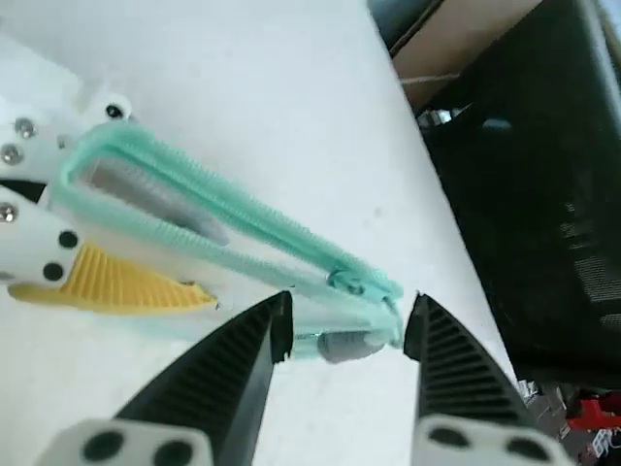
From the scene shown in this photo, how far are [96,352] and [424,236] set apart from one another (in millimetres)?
365

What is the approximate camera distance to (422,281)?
501 mm

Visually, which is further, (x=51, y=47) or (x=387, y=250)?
(x=387, y=250)

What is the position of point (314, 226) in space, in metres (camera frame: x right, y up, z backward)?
(-0.005, 0.006, -0.431)

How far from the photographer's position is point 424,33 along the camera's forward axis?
1094 mm

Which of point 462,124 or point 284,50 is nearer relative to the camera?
point 284,50

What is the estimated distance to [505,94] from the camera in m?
0.59

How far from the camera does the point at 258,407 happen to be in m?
0.11

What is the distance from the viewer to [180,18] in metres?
0.41

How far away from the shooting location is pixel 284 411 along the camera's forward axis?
369mm

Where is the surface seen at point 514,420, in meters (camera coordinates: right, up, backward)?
(0.036, -0.035, -0.081)

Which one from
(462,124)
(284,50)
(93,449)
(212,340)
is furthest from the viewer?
(462,124)

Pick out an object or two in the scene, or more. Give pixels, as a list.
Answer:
- mint pouch (243, 219)

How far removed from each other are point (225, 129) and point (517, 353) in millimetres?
563

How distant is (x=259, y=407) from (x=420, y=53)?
4.012 feet

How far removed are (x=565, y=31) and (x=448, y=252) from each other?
281 millimetres

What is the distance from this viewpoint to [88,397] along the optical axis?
288 millimetres

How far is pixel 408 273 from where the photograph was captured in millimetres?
491
